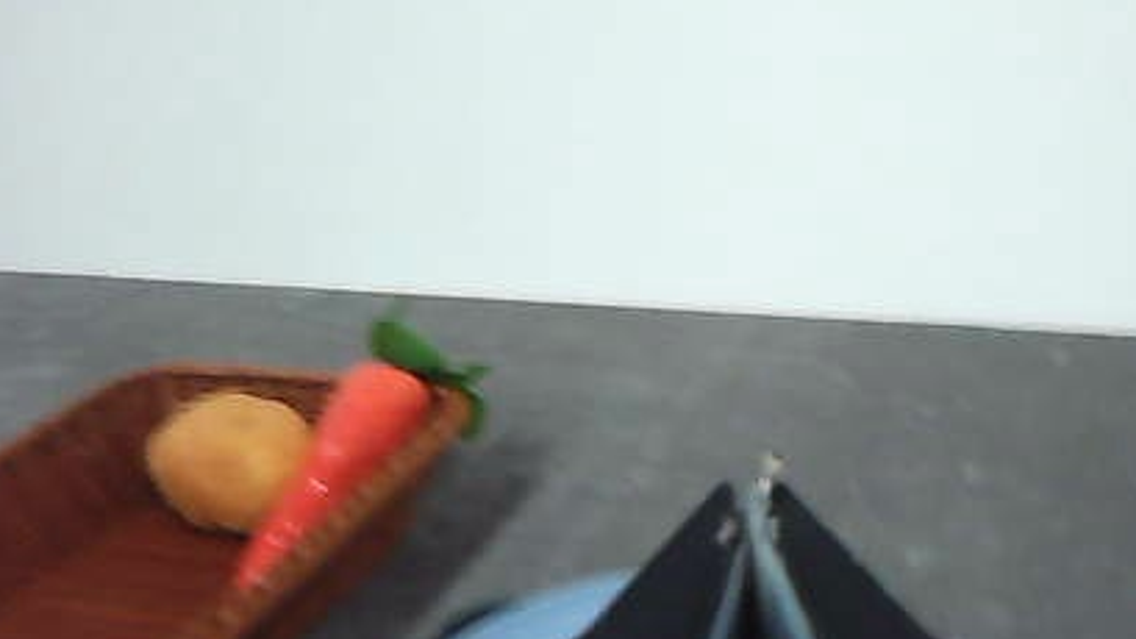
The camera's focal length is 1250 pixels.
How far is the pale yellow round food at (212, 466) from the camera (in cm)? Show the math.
Physical size ≈ 6.0 cm
Edges: (182, 511), (261, 398)
Size in the image = √((261 - 182)² + (511 - 398)²) = 138 px
Distance = focal length × physical size / size in the image = 1250 × 6.0 / 138 = 54.3 cm
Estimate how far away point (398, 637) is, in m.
0.523
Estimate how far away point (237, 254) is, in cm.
93.2
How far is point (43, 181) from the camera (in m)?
0.946
